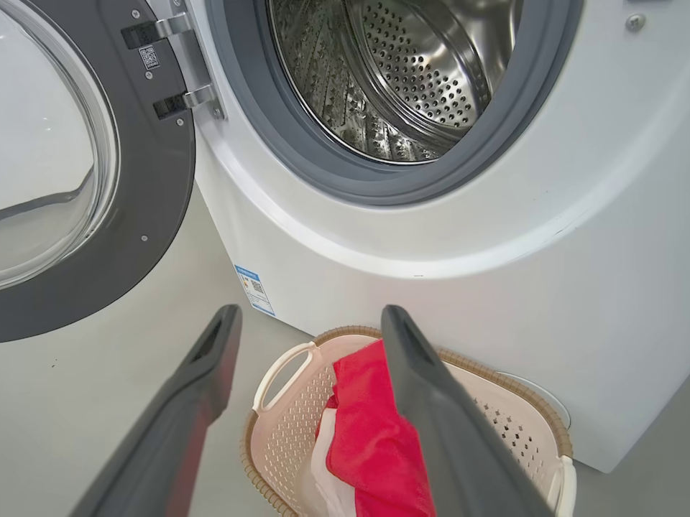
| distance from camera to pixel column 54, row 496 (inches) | 17.8 |
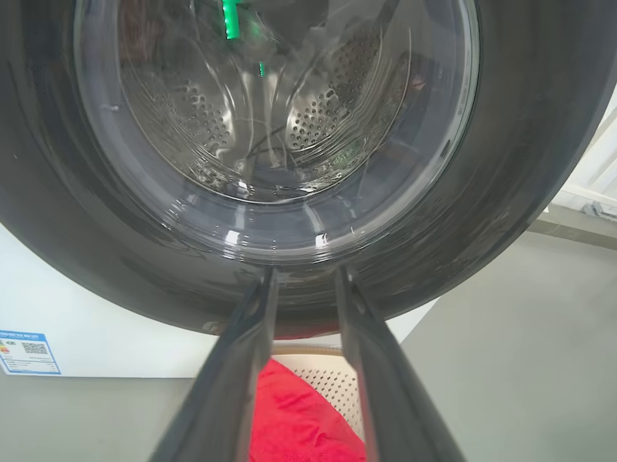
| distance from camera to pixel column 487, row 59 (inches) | 9.4 |
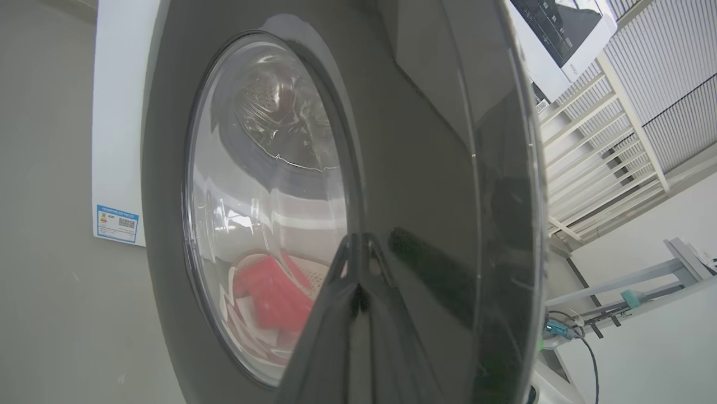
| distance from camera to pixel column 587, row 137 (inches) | 61.6 |
